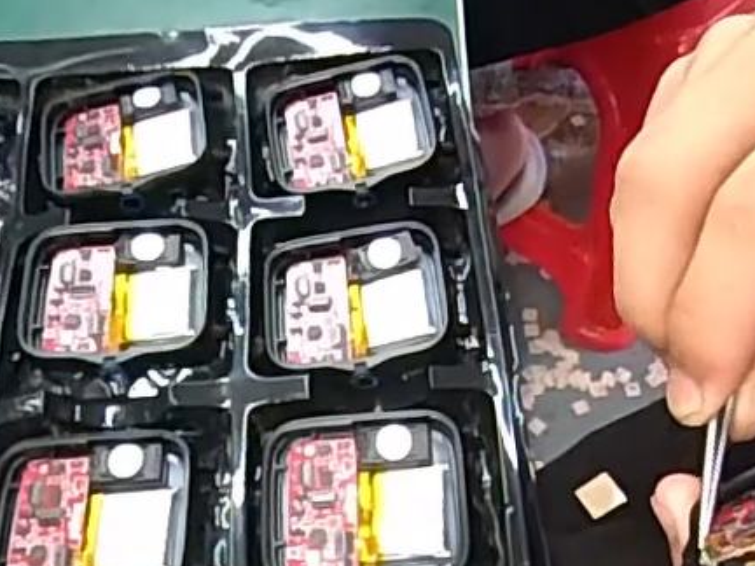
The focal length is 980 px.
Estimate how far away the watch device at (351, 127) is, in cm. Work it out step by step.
Edge pixels: (269, 148), (430, 110)
True size ≈ 4.2 cm
Size in the image = sqrt((430 - 269)^2 + (148 - 110)^2) = 165 px
Depth = focal length * true size / size in the image = 980 * 4.2 / 165 = 24.9 cm
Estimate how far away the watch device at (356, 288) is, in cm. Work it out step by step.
Edge pixels: (264, 301), (447, 301)
True size ≈ 4.3 cm
Size in the image = 447 - 264 = 183 px
Depth = focal length * true size / size in the image = 980 * 4.3 / 183 = 23.0 cm
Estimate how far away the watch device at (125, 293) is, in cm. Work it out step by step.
Edge pixels: (23, 292), (207, 292)
True size ≈ 4.3 cm
Size in the image = 207 - 23 = 184 px
Depth = focal length * true size / size in the image = 980 * 4.3 / 184 = 22.9 cm
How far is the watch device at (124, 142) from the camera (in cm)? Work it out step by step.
Edge pixels: (42, 149), (205, 124)
True size ≈ 4.2 cm
Size in the image = sqrt((205 - 42)^2 + (149 - 124)^2) = 165 px
Depth = focal length * true size / size in the image = 980 * 4.2 / 165 = 24.9 cm
